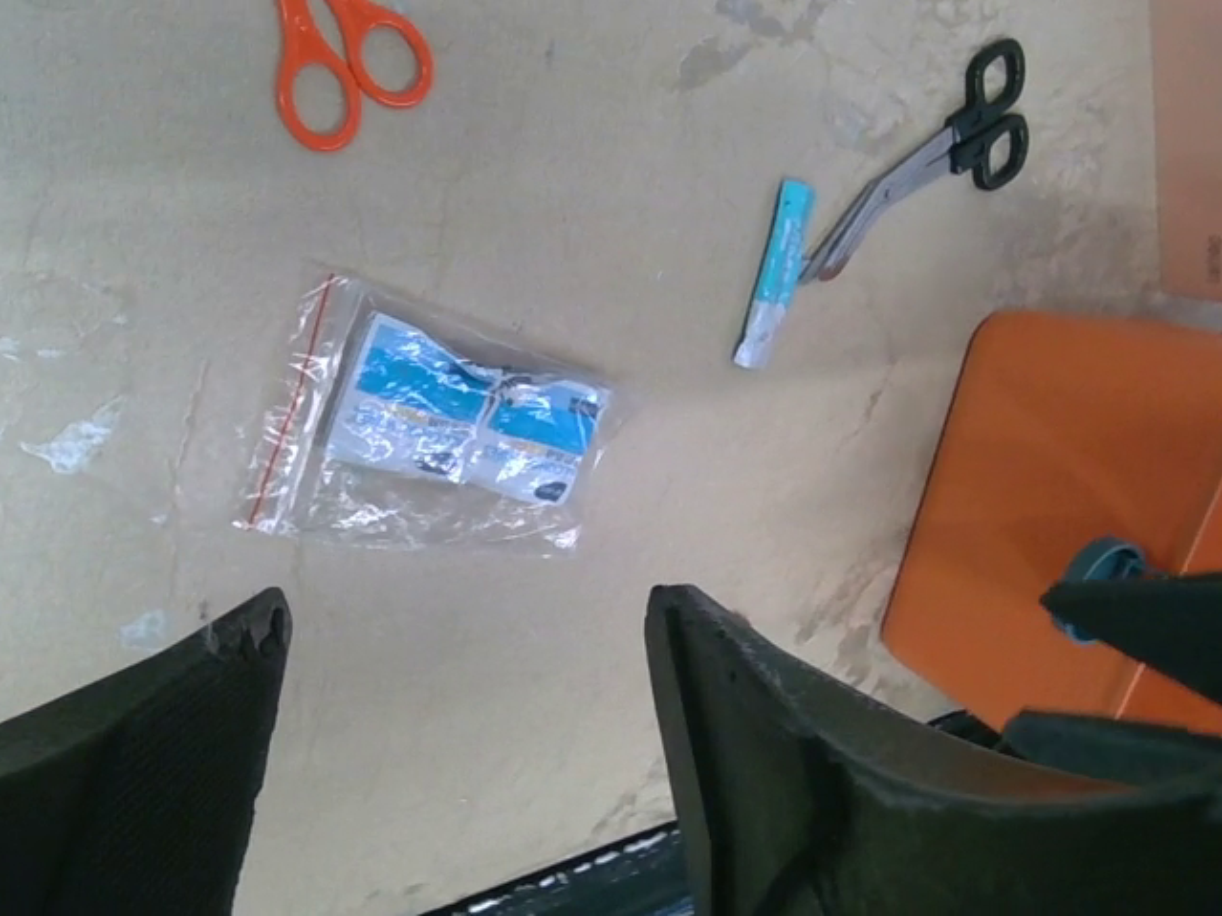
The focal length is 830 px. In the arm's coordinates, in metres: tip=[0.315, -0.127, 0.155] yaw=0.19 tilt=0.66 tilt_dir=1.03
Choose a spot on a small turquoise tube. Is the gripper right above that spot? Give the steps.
Small turquoise tube: at (792, 209)
Going straight down, the gripper lands at: (298, 402)
Offset right in the image ≈ 0.200 m
Offset up in the image ≈ 0.056 m
Image right, in the arm's axes = (cos(yaw), sin(yaw)) = (cos(0.19), sin(0.19)) = (0.982, 0.189)
Image up, in the arm's axes = (-sin(yaw), cos(yaw)) = (-0.189, 0.982)
Move = offset right * image right + offset up * image up = 0.200 * (0.982, 0.189) + 0.056 * (-0.189, 0.982) = (0.186, 0.093) m
New position = tip + move = (0.315, -0.127) + (0.186, 0.093) = (0.501, -0.034) m
Distance to move = sqrt(0.186^2 + 0.093^2) = 0.208 m
Lined up (within 0.02 m)? 0.208 >= 0.02, so no
